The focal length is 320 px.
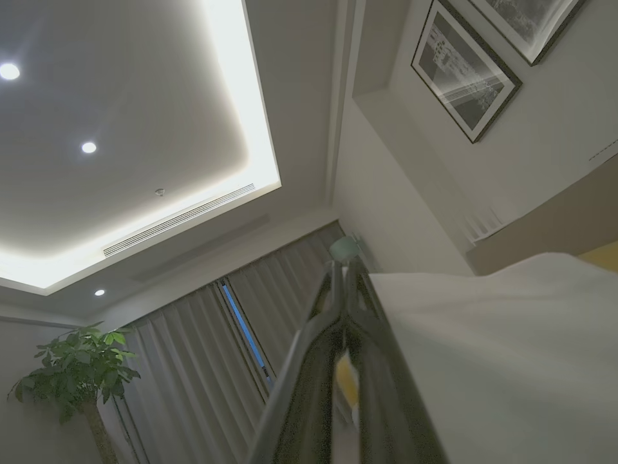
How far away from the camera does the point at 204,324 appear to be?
3.418 meters

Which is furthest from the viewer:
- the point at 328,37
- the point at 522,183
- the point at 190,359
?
the point at 190,359

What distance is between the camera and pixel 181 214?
2962mm

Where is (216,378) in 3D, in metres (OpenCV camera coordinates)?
(-0.936, 1.492, 3.222)

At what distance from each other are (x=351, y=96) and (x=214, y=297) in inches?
99.62

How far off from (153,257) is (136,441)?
177.6 centimetres

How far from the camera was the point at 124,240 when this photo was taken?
2891 mm

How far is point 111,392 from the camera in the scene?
246.4 centimetres

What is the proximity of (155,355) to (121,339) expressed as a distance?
0.562 m

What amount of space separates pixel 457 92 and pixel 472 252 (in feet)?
2.724

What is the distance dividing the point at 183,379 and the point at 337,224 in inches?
92.08

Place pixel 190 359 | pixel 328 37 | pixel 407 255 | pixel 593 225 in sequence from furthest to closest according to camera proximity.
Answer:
1. pixel 190 359
2. pixel 407 255
3. pixel 328 37
4. pixel 593 225

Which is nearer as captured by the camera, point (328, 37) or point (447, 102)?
point (447, 102)

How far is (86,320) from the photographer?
342.6cm

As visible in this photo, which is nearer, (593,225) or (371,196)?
(593,225)

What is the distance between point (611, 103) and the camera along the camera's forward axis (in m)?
0.937

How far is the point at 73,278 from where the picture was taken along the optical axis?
2.804m

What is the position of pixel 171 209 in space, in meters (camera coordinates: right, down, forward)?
(-1.205, -0.194, 2.910)

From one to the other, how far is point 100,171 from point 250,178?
118.0 cm

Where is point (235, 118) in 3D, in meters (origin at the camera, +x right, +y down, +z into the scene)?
(-0.513, -0.803, 2.326)

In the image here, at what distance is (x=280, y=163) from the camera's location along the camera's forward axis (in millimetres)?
2812

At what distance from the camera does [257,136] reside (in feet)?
8.400

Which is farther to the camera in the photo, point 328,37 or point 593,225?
point 328,37
